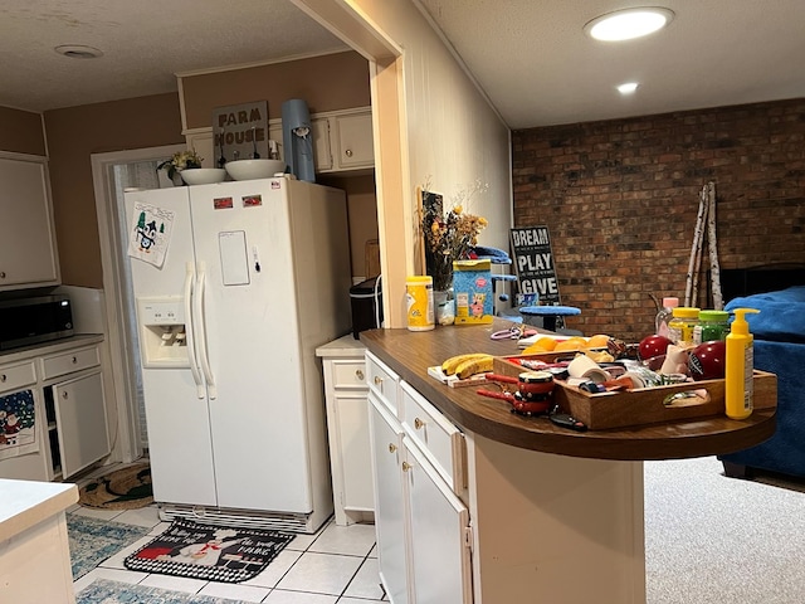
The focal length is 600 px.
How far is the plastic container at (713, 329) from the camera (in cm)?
119.5
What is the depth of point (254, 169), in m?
2.904
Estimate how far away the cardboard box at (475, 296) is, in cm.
237.7
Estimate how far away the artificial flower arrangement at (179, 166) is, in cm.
303.7
